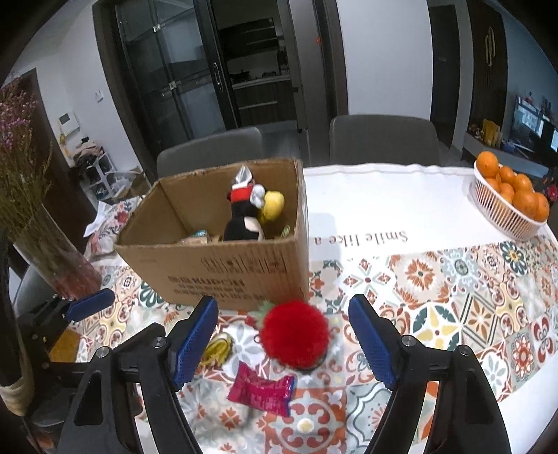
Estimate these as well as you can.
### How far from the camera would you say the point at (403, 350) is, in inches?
Around 2.7 in.

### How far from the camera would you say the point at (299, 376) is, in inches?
Around 8.9 in.

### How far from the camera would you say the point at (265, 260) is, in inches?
Around 7.4 in.

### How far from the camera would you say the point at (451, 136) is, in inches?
Around 75.0 in.

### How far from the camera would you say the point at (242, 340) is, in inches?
Around 10.6 in.

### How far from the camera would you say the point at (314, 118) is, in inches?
Around 53.5 in.

